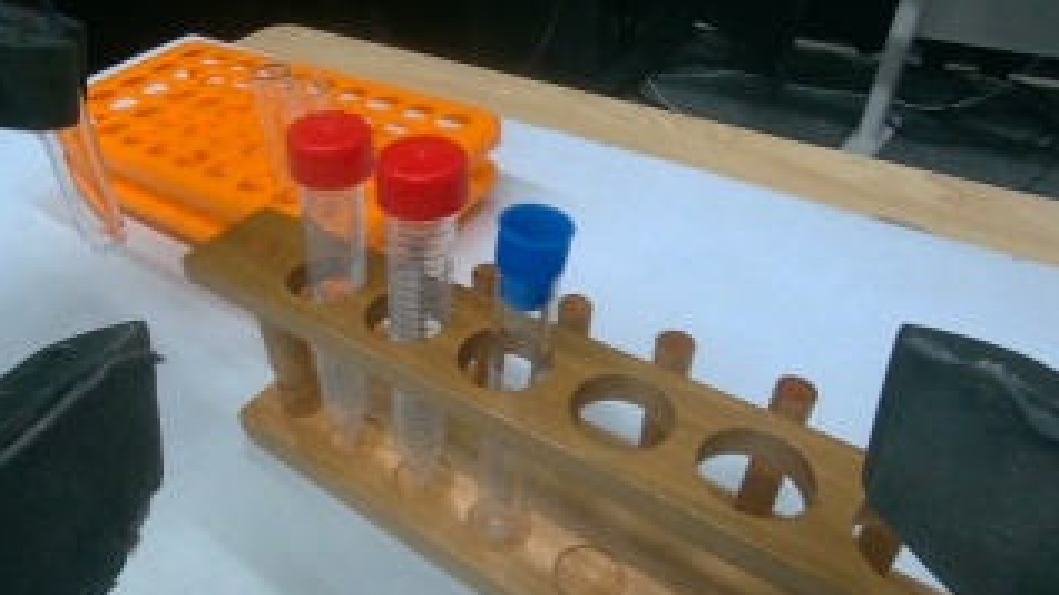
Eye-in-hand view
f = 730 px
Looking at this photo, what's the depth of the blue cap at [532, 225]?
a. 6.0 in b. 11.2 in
a
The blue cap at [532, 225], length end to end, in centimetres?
2.2 cm
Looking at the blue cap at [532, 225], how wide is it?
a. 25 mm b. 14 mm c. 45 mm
b
